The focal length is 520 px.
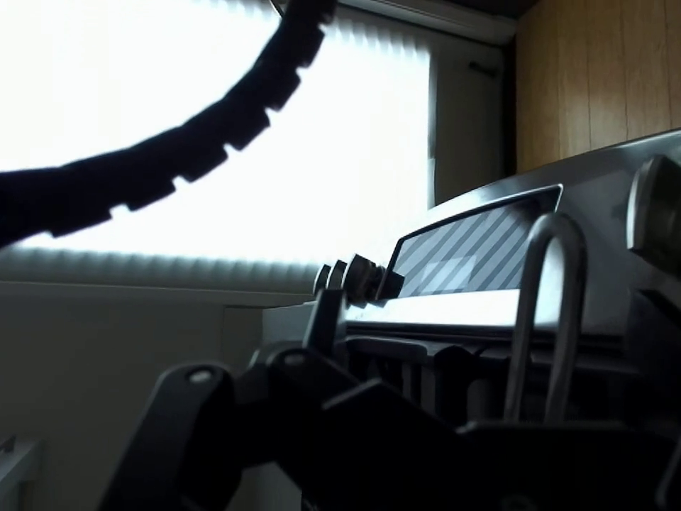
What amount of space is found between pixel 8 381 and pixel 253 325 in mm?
593

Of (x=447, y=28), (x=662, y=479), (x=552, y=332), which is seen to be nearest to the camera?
(x=662, y=479)

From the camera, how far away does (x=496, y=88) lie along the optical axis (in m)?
2.125

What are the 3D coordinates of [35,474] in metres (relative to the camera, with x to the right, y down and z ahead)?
(-0.724, 0.524, 1.311)

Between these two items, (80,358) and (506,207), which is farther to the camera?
(80,358)

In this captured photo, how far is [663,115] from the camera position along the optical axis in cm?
130.0

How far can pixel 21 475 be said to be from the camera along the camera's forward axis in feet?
3.801

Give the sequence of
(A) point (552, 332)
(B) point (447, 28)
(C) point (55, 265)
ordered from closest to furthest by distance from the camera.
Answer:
(A) point (552, 332) → (C) point (55, 265) → (B) point (447, 28)

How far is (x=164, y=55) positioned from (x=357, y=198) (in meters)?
0.752

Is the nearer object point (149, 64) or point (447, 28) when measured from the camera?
point (149, 64)

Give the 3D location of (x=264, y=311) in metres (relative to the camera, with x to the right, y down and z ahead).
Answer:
(-0.213, 0.159, 1.507)

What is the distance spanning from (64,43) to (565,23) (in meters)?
1.559

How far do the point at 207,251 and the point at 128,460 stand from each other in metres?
1.592

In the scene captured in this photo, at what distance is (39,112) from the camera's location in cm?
151.1

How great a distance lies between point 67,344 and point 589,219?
1376 millimetres

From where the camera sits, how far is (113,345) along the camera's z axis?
55.76 inches

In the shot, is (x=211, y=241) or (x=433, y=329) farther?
(x=211, y=241)

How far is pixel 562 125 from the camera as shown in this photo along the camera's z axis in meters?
1.690

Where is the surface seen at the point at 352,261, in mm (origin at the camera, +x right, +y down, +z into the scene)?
(17, 8, 674)

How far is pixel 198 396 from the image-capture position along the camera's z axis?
0.342 ft

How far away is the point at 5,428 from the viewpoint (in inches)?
51.59

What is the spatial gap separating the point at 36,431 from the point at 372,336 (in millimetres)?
1130

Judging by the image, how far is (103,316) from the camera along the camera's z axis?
4.663 ft
